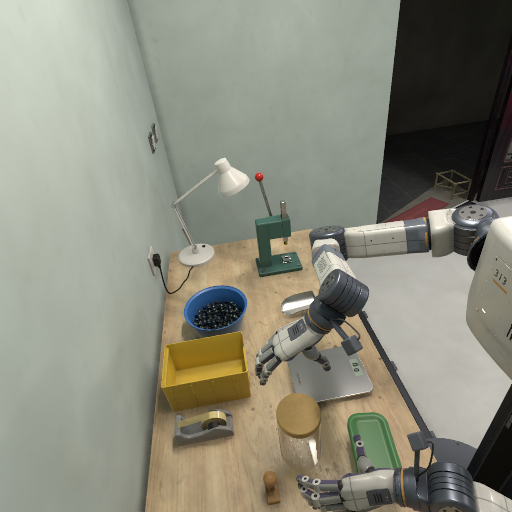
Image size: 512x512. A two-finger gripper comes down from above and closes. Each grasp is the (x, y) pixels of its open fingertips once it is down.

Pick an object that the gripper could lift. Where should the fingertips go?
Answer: [[260, 485], [282, 480]]

